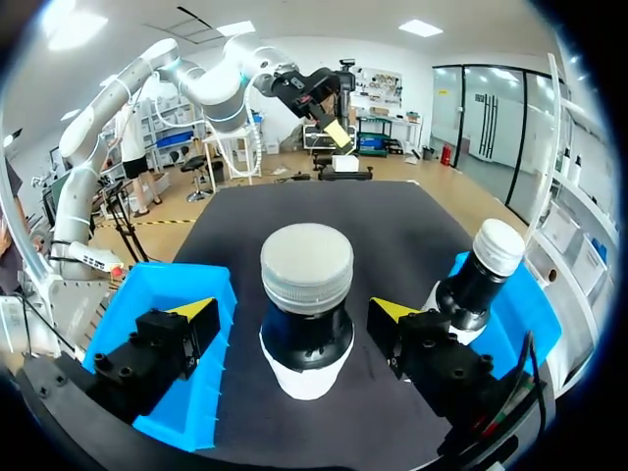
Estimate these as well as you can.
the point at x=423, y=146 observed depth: 3.79 meters
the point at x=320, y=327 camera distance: 0.09 meters
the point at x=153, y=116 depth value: 2.92 meters
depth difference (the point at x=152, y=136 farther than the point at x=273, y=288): 3.08 meters
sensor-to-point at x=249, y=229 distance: 0.44 meters
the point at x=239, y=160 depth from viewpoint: 3.03 meters
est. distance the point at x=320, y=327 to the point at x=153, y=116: 4.77 meters
